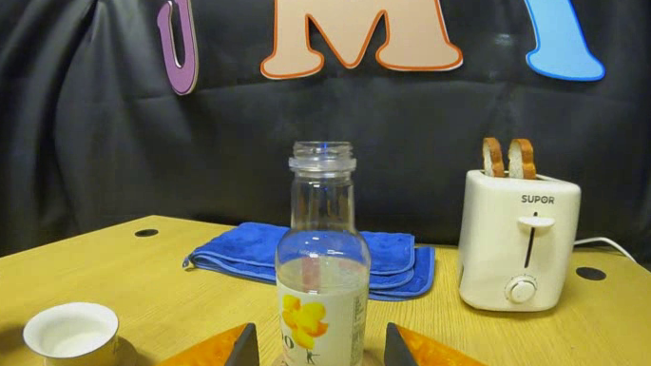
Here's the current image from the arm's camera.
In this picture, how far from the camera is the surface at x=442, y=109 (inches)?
About 19.2 in from the camera.
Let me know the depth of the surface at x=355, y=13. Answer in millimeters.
I'd say 491 mm.
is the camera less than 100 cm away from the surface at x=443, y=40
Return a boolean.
True
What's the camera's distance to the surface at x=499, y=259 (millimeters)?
275 mm, roughly.
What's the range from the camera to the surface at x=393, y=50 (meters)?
Depth: 0.489 m.
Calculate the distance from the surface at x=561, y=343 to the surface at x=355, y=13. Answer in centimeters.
roughly 65.0 cm
